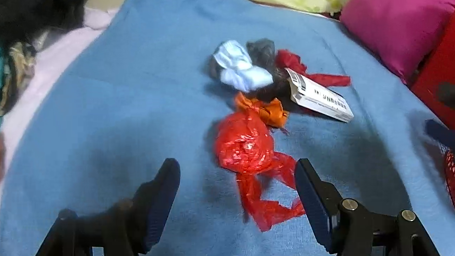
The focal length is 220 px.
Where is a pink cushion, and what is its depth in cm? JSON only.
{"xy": [401, 12], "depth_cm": 39.3}
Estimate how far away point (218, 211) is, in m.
0.183
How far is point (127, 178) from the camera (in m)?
0.192
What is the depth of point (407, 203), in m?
0.196
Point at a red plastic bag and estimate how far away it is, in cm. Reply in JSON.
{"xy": [245, 151], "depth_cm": 19.5}
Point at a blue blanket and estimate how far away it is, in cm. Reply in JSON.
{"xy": [137, 101], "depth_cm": 26.6}
